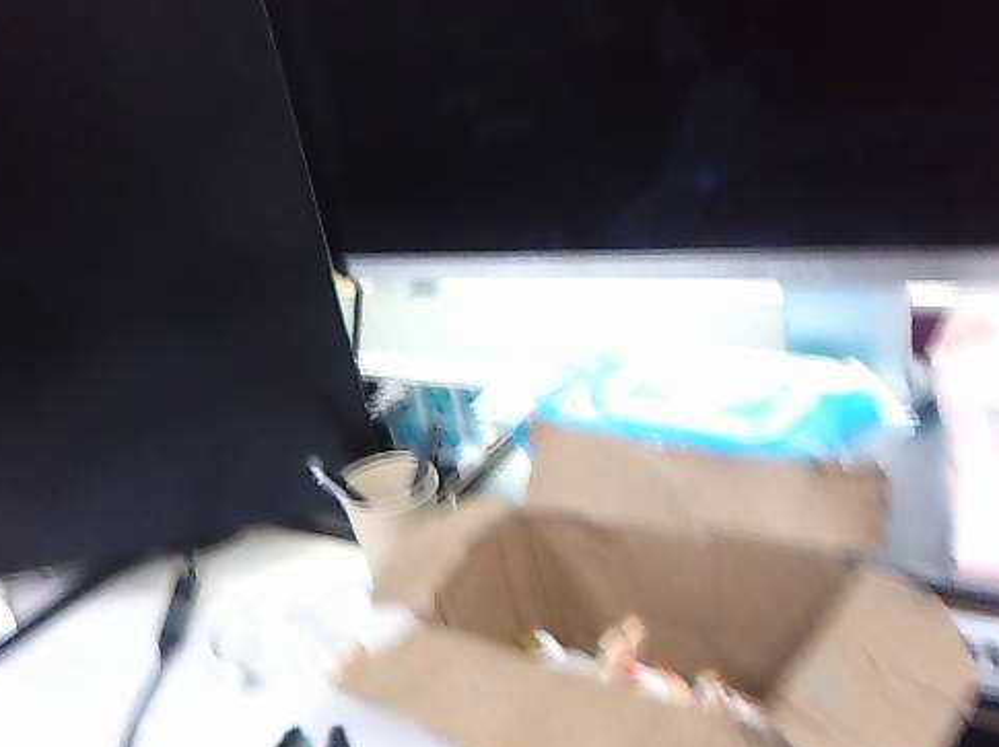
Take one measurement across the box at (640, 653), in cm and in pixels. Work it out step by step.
Real size ≈ 24.9 cm
Opposite edges: (420, 624), (974, 698)
Apparent size = √((974 - 420)² + (698 - 624)²) = 559 px
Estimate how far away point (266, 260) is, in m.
0.664
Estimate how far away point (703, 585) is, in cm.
49.0
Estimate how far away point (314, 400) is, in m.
0.714
